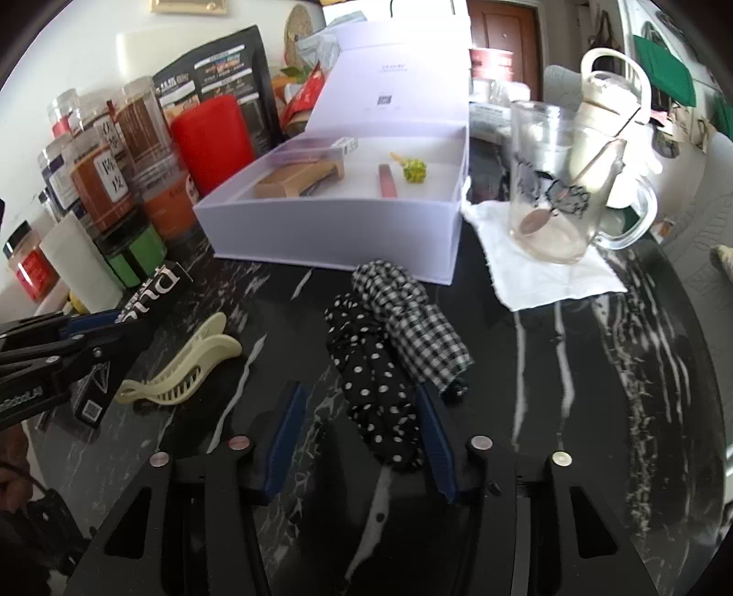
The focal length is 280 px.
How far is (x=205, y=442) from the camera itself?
0.13 meters

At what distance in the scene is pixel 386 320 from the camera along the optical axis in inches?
5.57

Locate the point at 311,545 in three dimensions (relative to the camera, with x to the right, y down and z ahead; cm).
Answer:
(-2.1, 10.2, 9.1)

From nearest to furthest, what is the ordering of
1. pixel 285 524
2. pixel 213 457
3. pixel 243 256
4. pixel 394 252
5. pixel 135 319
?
pixel 213 457 → pixel 285 524 → pixel 135 319 → pixel 394 252 → pixel 243 256

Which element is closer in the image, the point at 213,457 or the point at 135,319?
the point at 213,457

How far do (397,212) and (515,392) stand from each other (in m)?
0.12

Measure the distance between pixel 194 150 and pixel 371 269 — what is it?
29.9cm

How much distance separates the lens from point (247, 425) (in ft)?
0.45

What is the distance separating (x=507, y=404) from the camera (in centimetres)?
12.1

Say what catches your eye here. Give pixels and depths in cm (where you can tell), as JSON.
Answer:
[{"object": "glass mug", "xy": [564, 184]}, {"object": "cream hair clip", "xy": [183, 372], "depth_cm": 14.2}]

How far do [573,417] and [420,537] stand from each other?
3.71 inches

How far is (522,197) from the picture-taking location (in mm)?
158

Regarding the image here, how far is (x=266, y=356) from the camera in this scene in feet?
0.54

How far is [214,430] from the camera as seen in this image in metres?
0.14

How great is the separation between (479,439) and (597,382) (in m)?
0.10

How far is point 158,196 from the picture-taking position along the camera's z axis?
0.25m

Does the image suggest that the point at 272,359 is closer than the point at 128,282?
Yes

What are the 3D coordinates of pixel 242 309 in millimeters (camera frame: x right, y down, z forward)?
(-87, -3, 196)
